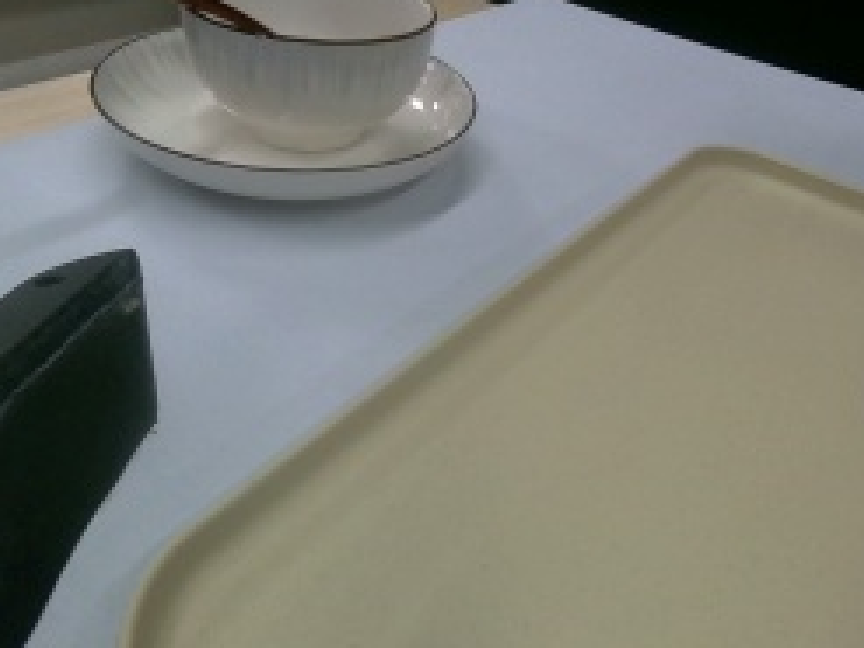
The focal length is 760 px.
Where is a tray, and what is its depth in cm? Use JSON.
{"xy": [617, 481], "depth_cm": 21.8}
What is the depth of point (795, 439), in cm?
24.1
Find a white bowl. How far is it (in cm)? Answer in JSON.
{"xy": [316, 78], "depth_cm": 30.7}
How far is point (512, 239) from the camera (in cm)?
33.1
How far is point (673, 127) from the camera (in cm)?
45.8
